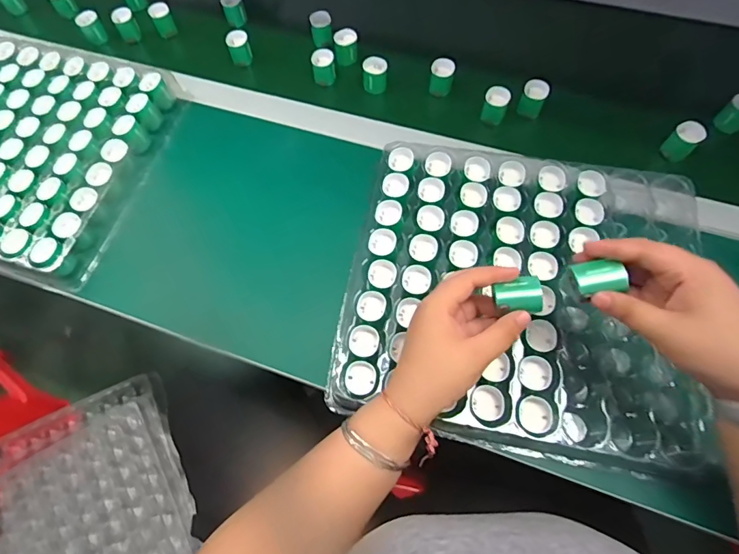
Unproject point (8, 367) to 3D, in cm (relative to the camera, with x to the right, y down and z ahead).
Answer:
(-90.8, 22.7, 111.1)

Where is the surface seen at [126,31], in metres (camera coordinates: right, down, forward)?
(-0.361, -0.364, 0.664)

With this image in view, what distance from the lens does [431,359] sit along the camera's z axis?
1.172 feet

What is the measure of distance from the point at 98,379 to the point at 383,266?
1.105 m

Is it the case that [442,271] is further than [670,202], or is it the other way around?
[670,202]

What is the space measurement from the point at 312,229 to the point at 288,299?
10.6cm

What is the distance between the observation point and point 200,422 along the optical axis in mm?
623

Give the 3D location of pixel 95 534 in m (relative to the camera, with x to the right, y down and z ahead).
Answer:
(-0.453, 0.425, 0.735)

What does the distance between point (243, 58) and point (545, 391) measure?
580mm

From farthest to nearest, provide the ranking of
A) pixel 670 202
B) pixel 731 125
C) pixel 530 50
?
pixel 530 50 > pixel 731 125 > pixel 670 202

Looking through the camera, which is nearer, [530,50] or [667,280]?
[667,280]

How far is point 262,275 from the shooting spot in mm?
646

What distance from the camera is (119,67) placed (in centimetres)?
59.1

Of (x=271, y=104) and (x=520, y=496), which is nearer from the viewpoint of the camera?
(x=520, y=496)

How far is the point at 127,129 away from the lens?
0.549 m

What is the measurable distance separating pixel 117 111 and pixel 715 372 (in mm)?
661

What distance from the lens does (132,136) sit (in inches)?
21.71

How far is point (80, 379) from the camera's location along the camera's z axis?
4.039 feet

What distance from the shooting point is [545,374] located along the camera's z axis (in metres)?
0.429

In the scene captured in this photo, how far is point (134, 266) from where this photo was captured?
0.569 meters

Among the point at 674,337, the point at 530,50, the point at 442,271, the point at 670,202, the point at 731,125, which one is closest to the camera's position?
the point at 674,337

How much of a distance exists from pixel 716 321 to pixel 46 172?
669 millimetres

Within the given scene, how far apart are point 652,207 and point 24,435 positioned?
1089mm
